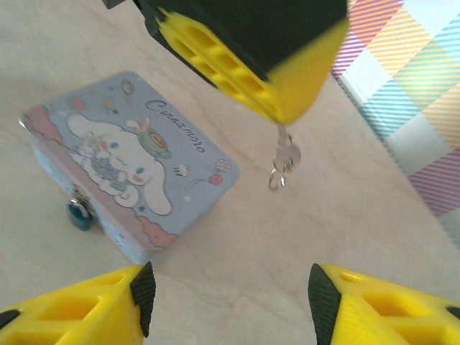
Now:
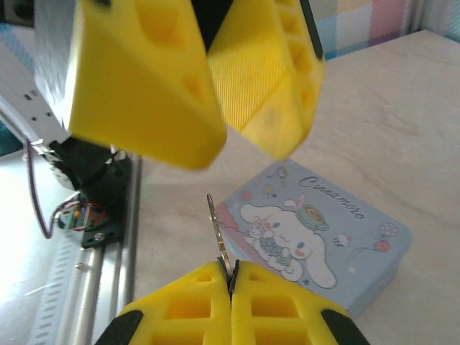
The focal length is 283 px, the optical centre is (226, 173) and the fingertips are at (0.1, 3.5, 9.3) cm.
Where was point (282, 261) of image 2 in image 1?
[117, 186]
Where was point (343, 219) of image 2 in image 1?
[186, 150]
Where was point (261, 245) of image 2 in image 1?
[93, 166]
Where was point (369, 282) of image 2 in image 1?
[201, 210]
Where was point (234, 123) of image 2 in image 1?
out of view
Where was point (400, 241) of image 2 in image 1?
[230, 177]
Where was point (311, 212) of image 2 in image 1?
[155, 137]
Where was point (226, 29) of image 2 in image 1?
out of view
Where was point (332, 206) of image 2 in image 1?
[177, 135]
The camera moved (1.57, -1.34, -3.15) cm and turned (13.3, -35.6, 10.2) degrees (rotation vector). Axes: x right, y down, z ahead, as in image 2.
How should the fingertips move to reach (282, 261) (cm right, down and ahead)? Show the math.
Same point in image 1: (117, 186)
Lens distortion: small
Without the rotation = (117, 186) rotated by (-13.3, 35.6, -10.2) degrees = (309, 257)
Shift in x = 309 − 282 = 27 px
Pixels from centre = 309 − 226 = 83 px
Depth = (focal length × move right − pixels from centre × move ahead) ÷ shift = (283 × 1.57 − 83 × (-3.15)) ÷ 27 = (444.31 − (-261.45)) ÷ 27 = 705.76 ÷ 27 = 26.1 cm
Right of the camera = (x − centre x) × depth ÷ focal length = (282 − 226) × 26.1 ÷ 283 = 5.2 cm
Down from the camera = (y − centre y) × depth ÷ focal length = (261 − 173) × 26.1 ÷ 283 = 8.1 cm
Offset = (right, down, depth) − fingertips = (5.2, 8.1, 26.1) − (0.1, 3.5, 9.3) = (5.1, 4.6, 16.8) cm
Between the fingers? no
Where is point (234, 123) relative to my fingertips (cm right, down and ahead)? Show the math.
Same point in image 1: out of view, so can't triangulate
Depth ≈ 10.8 cm
Right of the camera = (x − centre x) × depth ÷ focal length = (234 − 226) × 10.8 ÷ 283 = 0.3 cm
Down from the camera = (y − centre y) × depth ÷ focal length = (123 − 173) × 10.8 ÷ 283 = -1.9 cm
Offset = (right, down, depth) − fingertips = (0.3, -1.9, 10.8) − (0.1, 3.5, 9.3) = (0.2, -5.4, 1.5) cm
Between the fingers? no
